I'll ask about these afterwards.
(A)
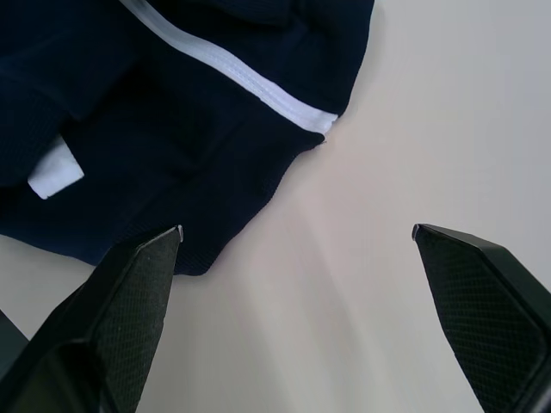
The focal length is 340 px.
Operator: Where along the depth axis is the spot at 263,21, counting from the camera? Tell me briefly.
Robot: Depth: 0.189 meters.
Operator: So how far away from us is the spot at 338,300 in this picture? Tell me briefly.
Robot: Looks like 0.163 meters.
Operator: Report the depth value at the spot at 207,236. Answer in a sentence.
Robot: I'd estimate 0.155 meters.
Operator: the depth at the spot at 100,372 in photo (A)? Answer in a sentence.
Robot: The camera is 0.057 meters from the spot at 100,372 in photo (A).
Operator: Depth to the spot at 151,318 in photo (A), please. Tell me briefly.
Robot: About 0.078 meters from the camera.
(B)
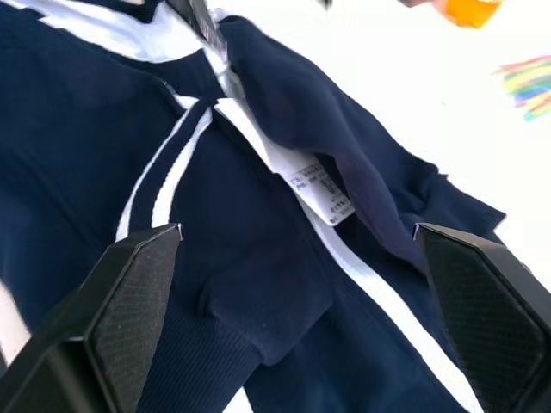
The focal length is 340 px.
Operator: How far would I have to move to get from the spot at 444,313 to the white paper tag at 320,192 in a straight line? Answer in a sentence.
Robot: My estimate is 0.138 meters.
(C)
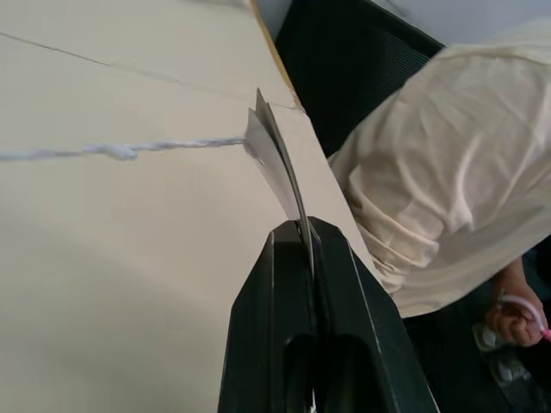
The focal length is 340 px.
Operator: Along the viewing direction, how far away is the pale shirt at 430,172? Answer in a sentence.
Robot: I'd say 0.414 meters.
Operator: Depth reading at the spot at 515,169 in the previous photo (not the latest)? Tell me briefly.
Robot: Approximately 0.316 meters.
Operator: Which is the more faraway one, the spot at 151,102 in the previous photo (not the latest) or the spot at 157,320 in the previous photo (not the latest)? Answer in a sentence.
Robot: The spot at 151,102 in the previous photo (not the latest) is the more distant one.
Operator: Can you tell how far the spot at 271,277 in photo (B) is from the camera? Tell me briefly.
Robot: Approximately 0.172 meters.
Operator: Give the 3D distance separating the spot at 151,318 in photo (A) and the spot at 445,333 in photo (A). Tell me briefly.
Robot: About 0.072 meters apart.
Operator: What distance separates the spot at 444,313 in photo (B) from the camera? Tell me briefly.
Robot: Depth: 0.087 meters.
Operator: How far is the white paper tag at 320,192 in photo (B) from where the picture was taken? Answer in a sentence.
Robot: That's 0.220 meters.
